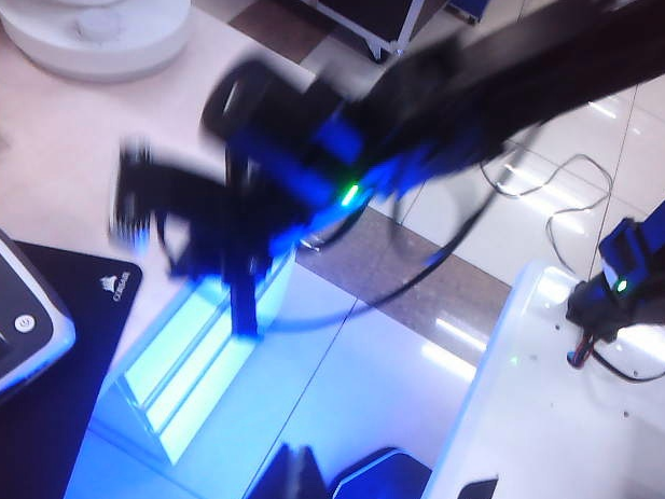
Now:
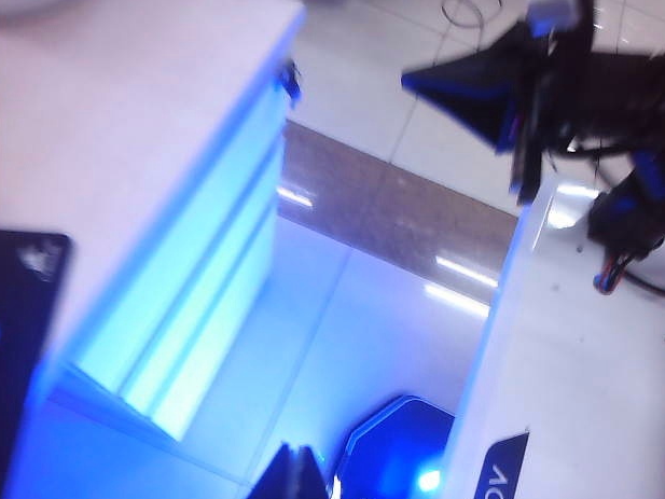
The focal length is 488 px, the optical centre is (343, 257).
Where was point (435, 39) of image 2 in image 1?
hidden
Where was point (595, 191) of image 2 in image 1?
[577, 278]
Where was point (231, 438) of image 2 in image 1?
[222, 469]
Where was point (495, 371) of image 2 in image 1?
[474, 423]
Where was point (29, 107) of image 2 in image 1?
[115, 158]
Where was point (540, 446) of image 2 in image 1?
[507, 491]
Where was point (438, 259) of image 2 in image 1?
[437, 320]
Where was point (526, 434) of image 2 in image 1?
[495, 480]
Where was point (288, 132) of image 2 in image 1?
hidden
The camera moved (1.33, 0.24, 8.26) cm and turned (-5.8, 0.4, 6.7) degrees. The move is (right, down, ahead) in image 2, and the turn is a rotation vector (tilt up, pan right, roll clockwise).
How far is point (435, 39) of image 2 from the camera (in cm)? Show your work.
Same point in image 1: hidden, so can't triangulate
Depth by eye ≈ 167.5 cm
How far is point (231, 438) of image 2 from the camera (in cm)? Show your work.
Same point in image 1: (222, 469)
Lens distortion: small
Corrected for the turn = (222, 469) rotated by (5.8, -0.4, -6.7) degrees = (245, 425)
Parallax in x = 245 − 231 = 14 px
Pixels from centre = 245 − 343 = -98 px
Depth = (focal length × move right − pixels from centre × move ahead) ÷ parallax = (488 × 1.33 − (-98) × 8.26) ÷ 14 = (649.04 − (-809.48)) ÷ 14 = 1458.52 ÷ 14 = 104.2 cm
